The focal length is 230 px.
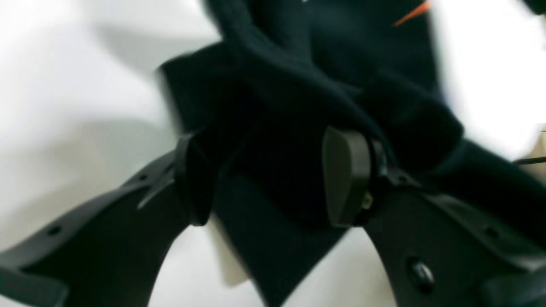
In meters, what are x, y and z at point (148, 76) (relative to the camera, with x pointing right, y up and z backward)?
(-0.089, 0.055, -0.159)

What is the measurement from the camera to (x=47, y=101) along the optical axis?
0.138 metres

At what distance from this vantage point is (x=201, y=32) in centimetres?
17.0

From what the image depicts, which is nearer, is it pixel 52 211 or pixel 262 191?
pixel 52 211

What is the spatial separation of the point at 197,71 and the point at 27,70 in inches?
3.83

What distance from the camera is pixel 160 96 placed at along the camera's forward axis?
0.162 metres

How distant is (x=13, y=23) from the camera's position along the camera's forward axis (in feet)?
0.433

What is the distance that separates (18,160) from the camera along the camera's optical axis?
0.433 ft

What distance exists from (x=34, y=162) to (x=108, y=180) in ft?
0.128

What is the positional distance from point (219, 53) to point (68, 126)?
0.351ft

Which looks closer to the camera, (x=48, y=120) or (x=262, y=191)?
(x=48, y=120)

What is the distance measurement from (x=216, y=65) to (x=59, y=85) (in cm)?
9.7

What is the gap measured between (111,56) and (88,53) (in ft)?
0.043

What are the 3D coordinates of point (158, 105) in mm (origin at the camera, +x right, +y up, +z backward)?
(-83, 35, -162)

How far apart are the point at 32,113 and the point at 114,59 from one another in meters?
0.057

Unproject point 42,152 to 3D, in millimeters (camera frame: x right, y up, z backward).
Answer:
(-141, 2, -136)

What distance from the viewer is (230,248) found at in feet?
0.583

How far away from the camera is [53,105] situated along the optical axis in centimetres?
13.9

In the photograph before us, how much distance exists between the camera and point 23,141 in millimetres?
133

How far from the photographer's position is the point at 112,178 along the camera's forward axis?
150 mm
